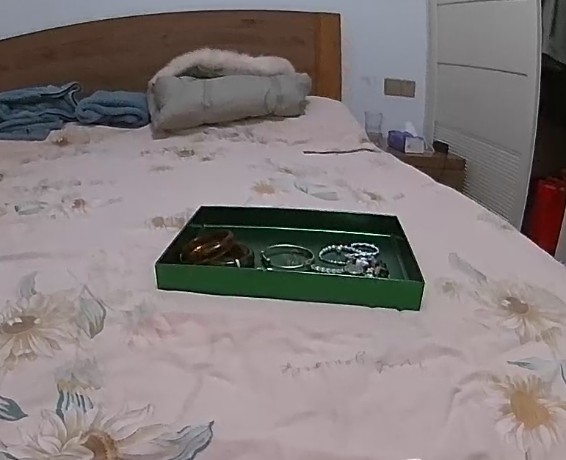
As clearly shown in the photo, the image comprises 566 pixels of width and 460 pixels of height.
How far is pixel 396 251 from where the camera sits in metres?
0.622

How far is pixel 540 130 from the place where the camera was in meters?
1.444

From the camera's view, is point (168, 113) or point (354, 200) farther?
point (168, 113)

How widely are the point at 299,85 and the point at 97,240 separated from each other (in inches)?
43.62

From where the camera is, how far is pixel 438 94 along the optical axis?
6.703ft

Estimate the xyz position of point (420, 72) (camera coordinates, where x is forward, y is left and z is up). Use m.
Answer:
(2.077, -0.691, 0.790)

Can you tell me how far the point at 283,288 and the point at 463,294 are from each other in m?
0.217

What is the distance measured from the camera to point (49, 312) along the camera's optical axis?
431 millimetres

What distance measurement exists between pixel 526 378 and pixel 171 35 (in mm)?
1807

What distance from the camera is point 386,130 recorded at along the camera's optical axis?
2.086 m

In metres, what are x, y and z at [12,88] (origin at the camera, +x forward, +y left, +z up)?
(1.655, 1.115, 0.681)

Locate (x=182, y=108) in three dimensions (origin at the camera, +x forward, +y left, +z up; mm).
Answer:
(1407, 307, 400)

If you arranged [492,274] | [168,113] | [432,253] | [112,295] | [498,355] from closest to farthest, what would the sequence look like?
[498,355] → [112,295] → [492,274] → [432,253] → [168,113]

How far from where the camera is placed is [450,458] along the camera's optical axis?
0.284 m

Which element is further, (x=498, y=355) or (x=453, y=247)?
(x=453, y=247)

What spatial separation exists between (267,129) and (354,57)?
0.806m

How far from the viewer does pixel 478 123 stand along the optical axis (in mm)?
1759

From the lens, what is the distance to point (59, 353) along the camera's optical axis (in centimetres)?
36.6

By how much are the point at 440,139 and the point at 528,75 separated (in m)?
0.696

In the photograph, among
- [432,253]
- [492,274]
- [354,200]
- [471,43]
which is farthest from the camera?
[471,43]

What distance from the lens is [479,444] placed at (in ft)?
0.969

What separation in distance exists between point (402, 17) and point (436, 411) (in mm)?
2060

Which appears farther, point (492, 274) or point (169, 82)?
point (169, 82)
